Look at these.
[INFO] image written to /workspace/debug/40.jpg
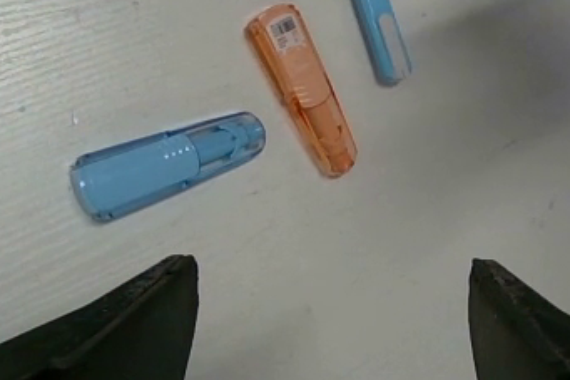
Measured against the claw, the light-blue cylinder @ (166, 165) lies left.
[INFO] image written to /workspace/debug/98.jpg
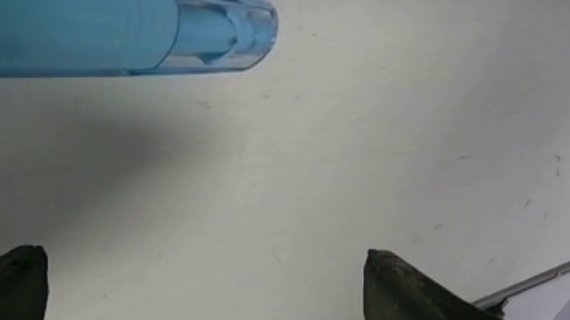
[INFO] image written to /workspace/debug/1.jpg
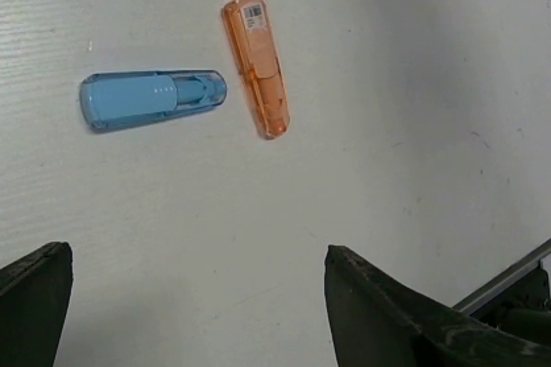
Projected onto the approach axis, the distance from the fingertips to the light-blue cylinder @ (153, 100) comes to 127 mm.
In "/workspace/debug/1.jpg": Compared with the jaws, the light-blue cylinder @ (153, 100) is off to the left.
